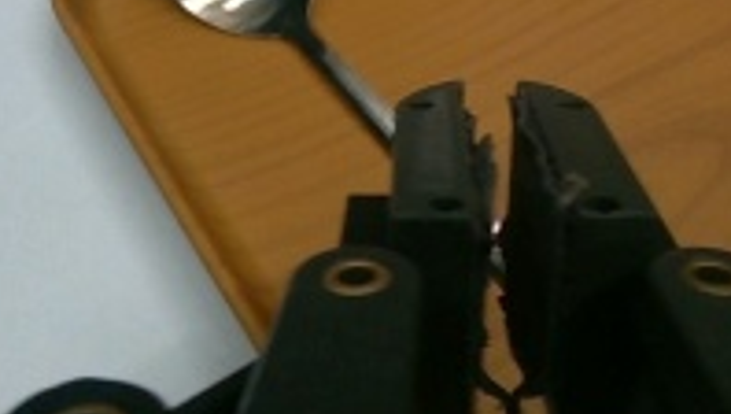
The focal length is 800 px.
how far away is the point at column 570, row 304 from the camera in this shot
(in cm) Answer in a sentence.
Looking through the camera, the point at column 570, row 304 is about 8.1 centimeters away.

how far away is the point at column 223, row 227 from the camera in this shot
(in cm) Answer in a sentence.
Looking through the camera, the point at column 223, row 227 is about 17.3 centimeters away.

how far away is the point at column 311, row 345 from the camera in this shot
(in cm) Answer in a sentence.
Looking through the camera, the point at column 311, row 345 is about 6.7 centimeters away.

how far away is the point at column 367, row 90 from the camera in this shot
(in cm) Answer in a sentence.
Looking through the camera, the point at column 367, row 90 is about 18.7 centimeters away.

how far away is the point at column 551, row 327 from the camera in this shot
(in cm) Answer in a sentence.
Looking through the camera, the point at column 551, row 327 is about 8.2 centimeters away.

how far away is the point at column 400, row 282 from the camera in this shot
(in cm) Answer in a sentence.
Looking through the camera, the point at column 400, row 282 is about 7.5 centimeters away.

